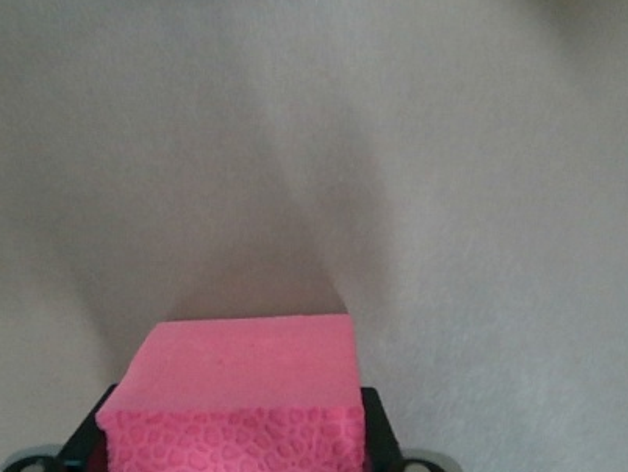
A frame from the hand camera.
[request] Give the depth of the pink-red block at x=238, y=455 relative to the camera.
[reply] 131 mm from the camera.
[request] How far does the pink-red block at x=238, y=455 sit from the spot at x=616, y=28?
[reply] Around 153 mm, point to point.
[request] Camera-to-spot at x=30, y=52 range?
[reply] Maybe 174 mm.
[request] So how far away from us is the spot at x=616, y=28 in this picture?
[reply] It's about 173 mm away.
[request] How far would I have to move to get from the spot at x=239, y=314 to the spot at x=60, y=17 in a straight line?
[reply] I'd say 104 mm.
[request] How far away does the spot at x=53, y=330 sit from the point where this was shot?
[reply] The spot at x=53, y=330 sits about 188 mm away.
